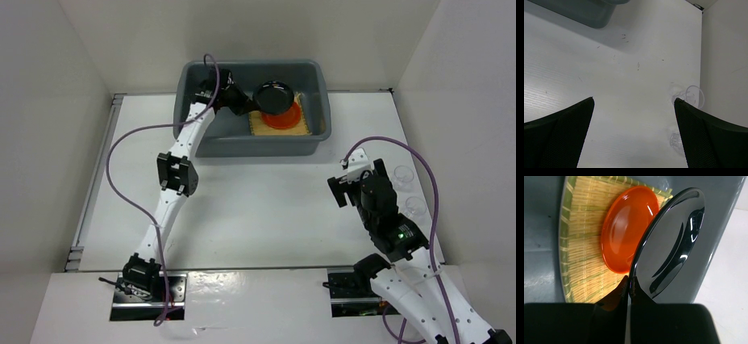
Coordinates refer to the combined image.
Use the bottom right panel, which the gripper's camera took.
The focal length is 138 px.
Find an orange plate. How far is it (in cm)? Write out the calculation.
Position in the image: (623, 232)
Edge pixels: (606, 265), (645, 186)
Apparent size = sqrt((645 - 606)^2 + (265 - 186)^2) = 88 px
Actual size ≈ 14.0 cm
Depth = focal length * actual size / apparent size = 138 * 14.0 / 88 = 22.0 cm
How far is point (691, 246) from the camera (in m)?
0.235
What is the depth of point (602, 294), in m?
0.244
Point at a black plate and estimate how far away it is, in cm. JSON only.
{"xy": [674, 242], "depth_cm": 21.1}
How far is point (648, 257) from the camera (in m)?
0.177
